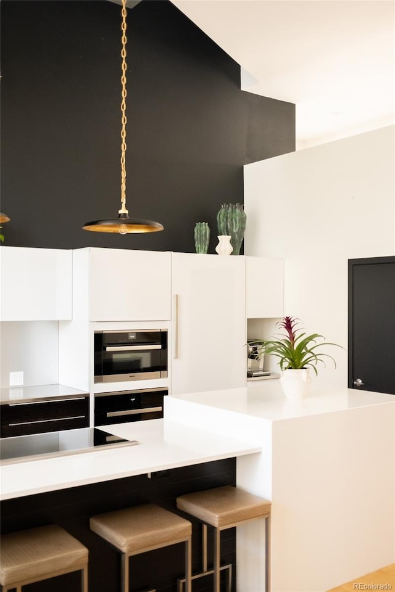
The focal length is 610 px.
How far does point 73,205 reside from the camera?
4832mm

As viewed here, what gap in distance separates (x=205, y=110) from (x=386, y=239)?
7.09 feet

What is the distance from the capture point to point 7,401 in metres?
4.01

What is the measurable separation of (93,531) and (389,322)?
2872 mm

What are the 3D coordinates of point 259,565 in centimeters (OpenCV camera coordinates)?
(29, 126, 284)

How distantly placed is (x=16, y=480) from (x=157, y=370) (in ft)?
8.41

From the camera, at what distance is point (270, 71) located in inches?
204

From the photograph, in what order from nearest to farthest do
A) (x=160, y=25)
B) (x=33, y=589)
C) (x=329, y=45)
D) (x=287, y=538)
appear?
(x=33, y=589), (x=287, y=538), (x=329, y=45), (x=160, y=25)

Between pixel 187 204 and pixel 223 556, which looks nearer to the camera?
pixel 223 556

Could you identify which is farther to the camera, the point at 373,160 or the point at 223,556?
the point at 373,160

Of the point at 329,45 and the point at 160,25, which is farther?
the point at 160,25

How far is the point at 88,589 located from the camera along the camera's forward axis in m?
2.54

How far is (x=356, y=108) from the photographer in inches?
234

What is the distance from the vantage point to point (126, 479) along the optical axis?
269 centimetres

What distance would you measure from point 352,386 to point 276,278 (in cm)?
119

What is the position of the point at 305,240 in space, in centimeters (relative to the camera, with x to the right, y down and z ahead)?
(94, -48, 528)

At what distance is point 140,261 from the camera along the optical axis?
181 inches

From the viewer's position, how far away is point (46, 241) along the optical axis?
468 centimetres

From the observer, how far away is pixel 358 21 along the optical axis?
13.4ft

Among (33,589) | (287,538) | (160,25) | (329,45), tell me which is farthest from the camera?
(160,25)

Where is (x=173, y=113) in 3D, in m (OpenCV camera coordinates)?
(-0.22, -1.63, 5.44)

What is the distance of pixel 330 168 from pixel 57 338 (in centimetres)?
262

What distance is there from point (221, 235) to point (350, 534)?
123 inches
